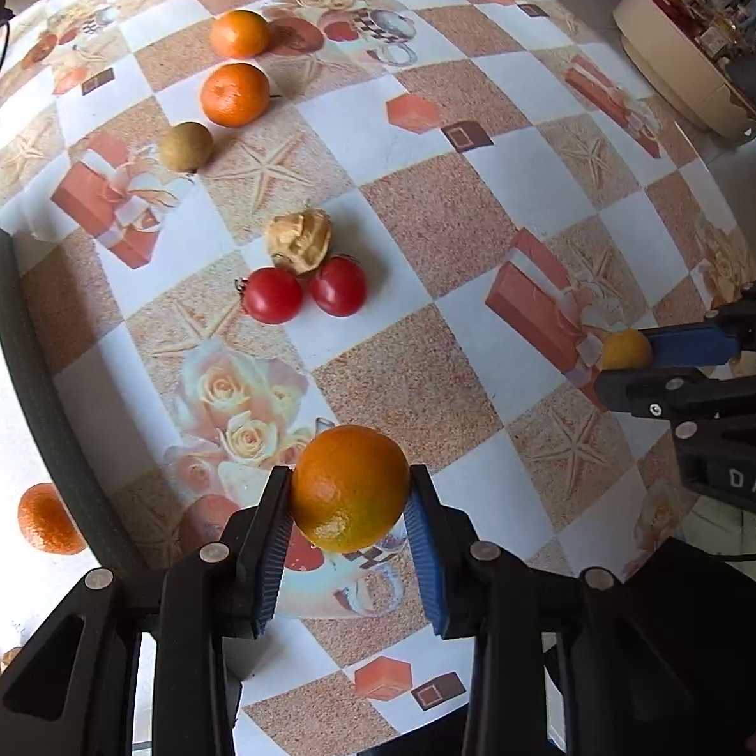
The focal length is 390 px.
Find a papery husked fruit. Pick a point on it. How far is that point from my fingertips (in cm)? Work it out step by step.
Where the fingertips would meet: pixel (346, 482), depth ≈ 13.1 cm
Papery husked fruit: pixel (299, 242), depth ≈ 14.4 cm
Forward = object depth − fingertip depth = 14.4 − 13.1 = 1.3 cm
Right of the fingertips ≈ -1.8 cm
Down from the fingertips ≈ -8.8 cm
Total distance = √(forward² + right² + down²) = √(1.3² + (-1.8)² + (-8.8)²) = 9.1 cm
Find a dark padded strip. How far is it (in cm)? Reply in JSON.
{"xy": [32, 385], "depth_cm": 13.5}
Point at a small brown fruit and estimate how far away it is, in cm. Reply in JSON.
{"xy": [185, 147], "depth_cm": 14.8}
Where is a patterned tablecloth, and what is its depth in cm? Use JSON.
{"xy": [453, 212], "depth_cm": 17.6}
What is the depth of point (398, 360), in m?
0.169
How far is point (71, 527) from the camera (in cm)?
12.3
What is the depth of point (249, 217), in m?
0.169
